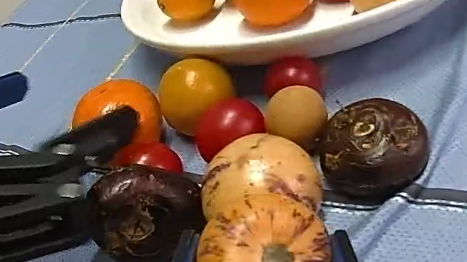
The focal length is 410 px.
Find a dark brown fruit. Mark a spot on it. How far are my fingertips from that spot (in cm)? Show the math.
Where the fingertips would meet: pixel (266, 254), depth ≈ 12.9 cm
Dark brown fruit: pixel (375, 143), depth ≈ 14.7 cm
Forward = object depth - fingertip depth = 14.7 - 12.9 = 1.8 cm
Right of the fingertips ≈ 4.0 cm
Down from the fingertips ≈ -3.6 cm
Distance = √(forward² + right² + down²) = √(1.8² + 4.0² + (-3.6)²) = 5.7 cm
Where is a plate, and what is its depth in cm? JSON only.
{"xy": [330, 28], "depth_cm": 17.3}
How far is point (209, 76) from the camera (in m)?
0.190
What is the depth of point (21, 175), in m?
0.123
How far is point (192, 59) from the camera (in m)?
0.197
